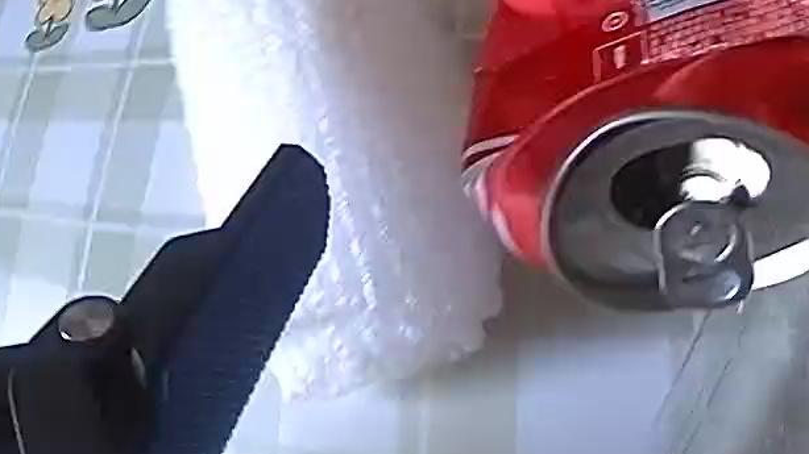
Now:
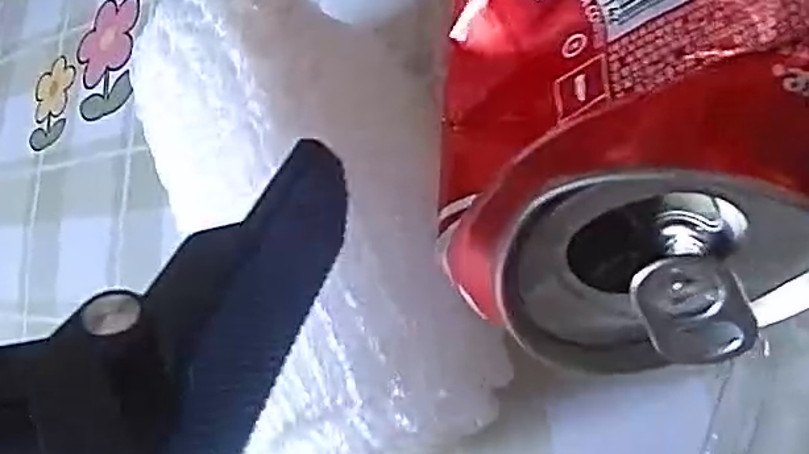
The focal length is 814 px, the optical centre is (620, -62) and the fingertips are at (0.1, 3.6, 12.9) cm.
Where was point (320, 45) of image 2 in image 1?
out of view
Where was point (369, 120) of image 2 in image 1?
[403, 66]
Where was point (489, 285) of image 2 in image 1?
[531, 205]
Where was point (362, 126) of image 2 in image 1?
[397, 71]
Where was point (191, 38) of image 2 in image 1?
out of view
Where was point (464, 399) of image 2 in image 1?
[460, 321]
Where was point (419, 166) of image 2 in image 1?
[448, 110]
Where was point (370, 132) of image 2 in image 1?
[404, 76]
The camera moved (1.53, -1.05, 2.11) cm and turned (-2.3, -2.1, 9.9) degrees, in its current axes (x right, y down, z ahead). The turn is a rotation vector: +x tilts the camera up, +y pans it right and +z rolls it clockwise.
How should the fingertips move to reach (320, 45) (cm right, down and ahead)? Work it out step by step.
Same point in image 1: out of view, so can't triangulate
Depth ≈ 17.4 cm
Right of the camera ≈ -6.8 cm
Down from the camera ≈ 2.4 cm
From the fingertips = (right, down, depth) - fingertips = (-6.8, 2.4, 17.4) - (0.1, 3.6, 12.9) = (-6.9, -1.2, 4.5) cm
Between the fingers? no
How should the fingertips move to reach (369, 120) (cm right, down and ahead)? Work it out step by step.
Same point in image 1: (403, 66)
Lens distortion: too large to triangulate
Depth ≈ 16.1 cm
Right of the camera ≈ -5.2 cm
Down from the camera ≈ 3.8 cm
From the fingertips = (right, down, depth) - fingertips = (-5.2, 3.8, 16.1) - (0.1, 3.6, 12.9) = (-5.3, 0.2, 3.2) cm
Between the fingers? no
